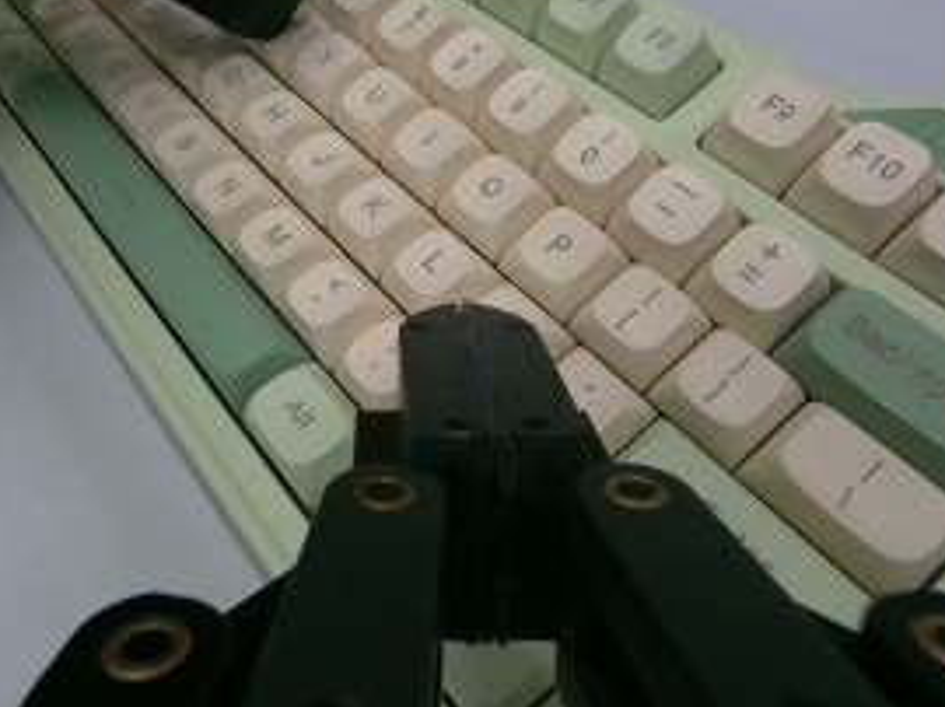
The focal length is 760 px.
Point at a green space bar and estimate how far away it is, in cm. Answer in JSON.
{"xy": [243, 344], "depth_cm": 14.5}
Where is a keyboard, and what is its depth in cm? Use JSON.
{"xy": [813, 274], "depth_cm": 12.3}
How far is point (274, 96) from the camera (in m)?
0.175
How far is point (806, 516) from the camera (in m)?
0.111
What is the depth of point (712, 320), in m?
0.130
